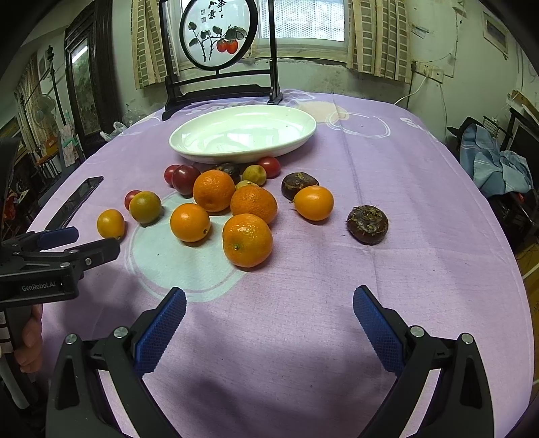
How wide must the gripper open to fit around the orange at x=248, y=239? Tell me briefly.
3.9 cm or so.
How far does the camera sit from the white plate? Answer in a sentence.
Its depth is about 35.5 cm.
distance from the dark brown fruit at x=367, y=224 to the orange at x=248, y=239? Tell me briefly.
About 11.2 cm, straight-line.
